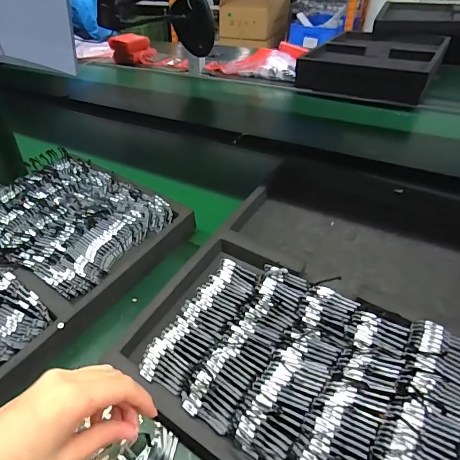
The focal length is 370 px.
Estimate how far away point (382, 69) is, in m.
0.92
